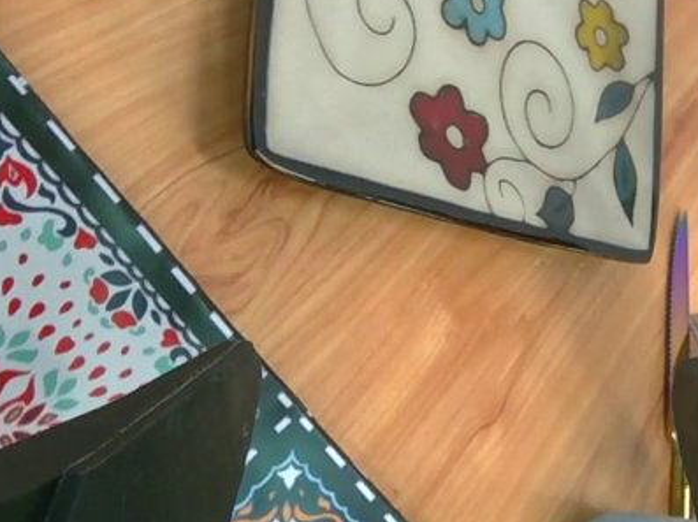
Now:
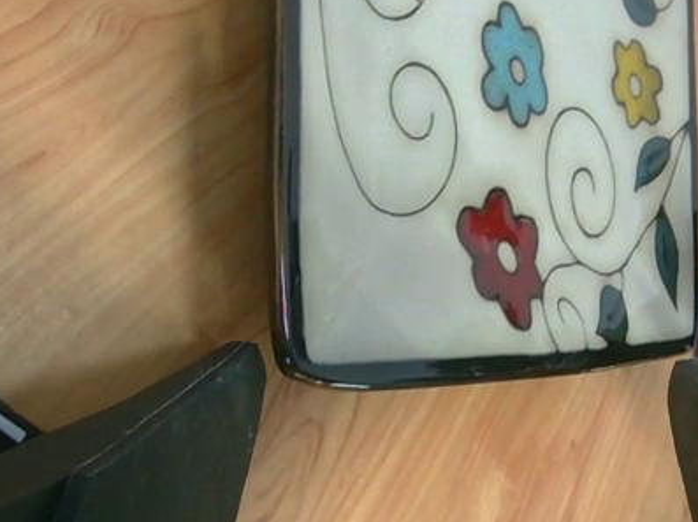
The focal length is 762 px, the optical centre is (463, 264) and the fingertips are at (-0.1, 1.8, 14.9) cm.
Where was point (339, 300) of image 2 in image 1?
[298, 120]
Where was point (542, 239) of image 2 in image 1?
[492, 134]
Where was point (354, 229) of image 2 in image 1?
[317, 79]
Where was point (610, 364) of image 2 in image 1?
[554, 245]
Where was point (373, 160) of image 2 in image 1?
[337, 39]
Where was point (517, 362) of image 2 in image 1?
[453, 207]
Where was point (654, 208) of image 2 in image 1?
[615, 139]
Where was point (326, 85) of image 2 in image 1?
out of view
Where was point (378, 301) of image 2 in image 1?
[332, 131]
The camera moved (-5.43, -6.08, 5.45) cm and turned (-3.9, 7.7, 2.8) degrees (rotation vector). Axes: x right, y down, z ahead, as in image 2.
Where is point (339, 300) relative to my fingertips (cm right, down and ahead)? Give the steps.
In image 1: (298, 120)
Lens distortion: small
Corrected for the turn = (298, 120) rotated by (3.9, -7.7, -2.8) degrees = (175, 70)
Parallax in y = 70 − 300 = -230 px
Pixels from centre = 70 − 264 = -194 px
Depth = (focal length × move down − pixels from centre × move ahead) ÷ parallax = (762 × (-6.08) − (-194) × 5.45) ÷ (-230) = (-4632.96 − (-1057.3)) ÷ (-230) = -3575.66 ÷ (-230) = 15.5 cm
Right of the camera = (x − centre x) × depth ÷ focal length = (339 − 463) × 15.5 ÷ 762 = -2.5 cm
Down from the camera = (y − centre y) × depth ÷ focal length = (300 − 264) × 15.5 ÷ 762 = 0.7 cm
Offset = (right, down, depth) − fingertips = (-2.5, 0.7, 15.5) − (-0.1, 1.8, 14.9) = (-2.4, -1.1, 0.6) cm
Would the fingertips close on that exact spot? maybe
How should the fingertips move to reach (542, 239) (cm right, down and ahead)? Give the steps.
In image 1: (492, 134)
Lens distortion: small
Corrected for the turn = (492, 134) rotated by (3.9, -7.7, -2.8) degrees = (381, 80)
Parallax in x = 381 − 542 = -161 px
Pixels from centre = 381 − 463 = -82 px
Depth = (focal length × move right − pixels from centre × move ahead) ÷ parallax = (762 × (-5.43) − (-82) × 5.45) ÷ (-161) = (-4137.66 − (-446.9)) ÷ (-161) = -3690.76 ÷ (-161) = 22.9 cm
Right of the camera = (x − centre x) × depth ÷ focal length = (542 − 463) × 22.9 ÷ 762 = 2.4 cm
Down from the camera = (y − centre y) × depth ÷ focal length = (239 − 264) × 22.9 ÷ 762 = -0.8 cm
Offset = (right, down, depth) − fingertips = (2.4, -0.8, 22.9) − (-0.1, 1.8, 14.9) = (2.5, -2.6, 8.0) cm
Would the fingertips close on that exact spot? no
